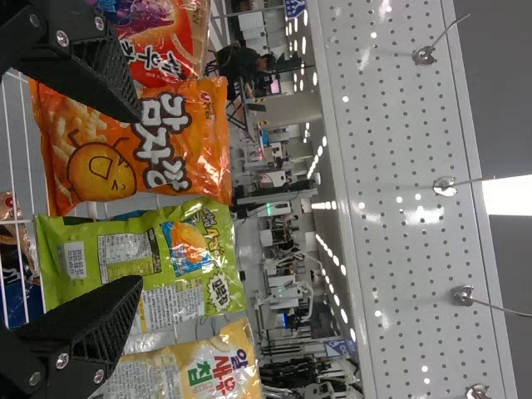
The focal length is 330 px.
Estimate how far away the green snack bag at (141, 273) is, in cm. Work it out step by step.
Actual span ≈ 14.4 cm
Endpoints: (135, 213), (148, 331)
Span in the image = √((148 − 135)² + (331 − 213)²) = 119 px
Distance = focal length × actual span ÷ span in the image = 330 × 14.4 ÷ 119 = 39.9 cm
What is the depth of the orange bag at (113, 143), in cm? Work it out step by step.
Actual span ≈ 21.9 cm
Endpoints: (42, 147), (228, 139)
Span in the image = √((228 − 42)² + (147 − 139)²) = 186 px
Distance = focal length × actual span ÷ span in the image = 330 × 21.9 ÷ 186 = 38.9 cm
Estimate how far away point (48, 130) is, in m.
0.373
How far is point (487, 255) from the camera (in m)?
0.422
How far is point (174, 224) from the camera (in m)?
0.408
